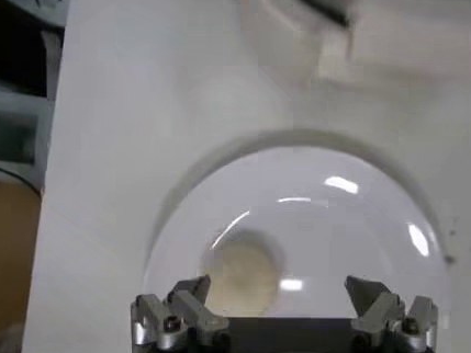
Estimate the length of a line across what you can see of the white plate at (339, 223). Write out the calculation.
Actual size ≈ 27.5 cm
Edge pixels: (165, 224), (436, 240)
Apparent size = √((436 - 165)² + (240 - 224)²) = 271 px
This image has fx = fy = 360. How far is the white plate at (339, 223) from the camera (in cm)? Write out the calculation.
Distance = focal length × actual size / apparent size = 360 × 27.5 / 271 = 36.5 cm
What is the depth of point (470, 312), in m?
0.39
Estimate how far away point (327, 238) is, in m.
0.37
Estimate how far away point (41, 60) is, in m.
0.80
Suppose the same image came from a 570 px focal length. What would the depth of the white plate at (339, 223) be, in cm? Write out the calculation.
Distance = focal length × actual size / apparent size = 570 × 27.5 / 271 = 57.8 cm
